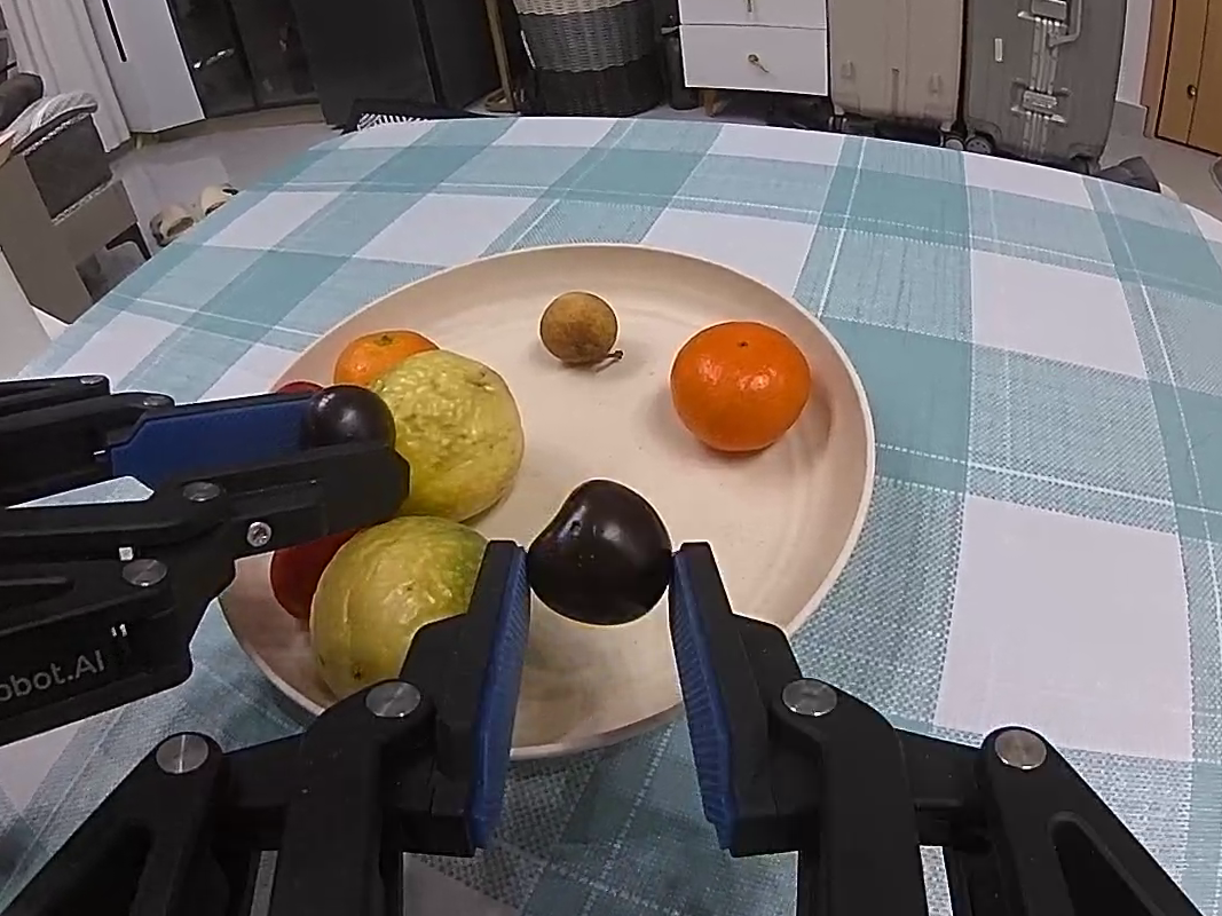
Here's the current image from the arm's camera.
**Question:** Would a camera move just long enough to touch the white paper roll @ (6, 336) be too short to touch the small brown fruit @ (578, 325)?
(A) no
(B) yes
**Answer:** (A) no

**Question:** If the aim is to nudge the small brown fruit @ (578, 325) so it ends up further from the white paper roll, should the gripper contact the small brown fruit @ (578, 325) on its left or right side from the camera's perspective?
(A) right
(B) left
**Answer:** (B) left

**Question:** After a left-right flip of the image, is the small brown fruit @ (578, 325) to the right or left of the white paper roll?
(A) right
(B) left
**Answer:** (B) left

**Question:** In a camera frame with z pointing forward, is the z-offset from the small brown fruit @ (578, 325) to the white paper roll positive or negative?
(A) positive
(B) negative
**Answer:** (A) positive

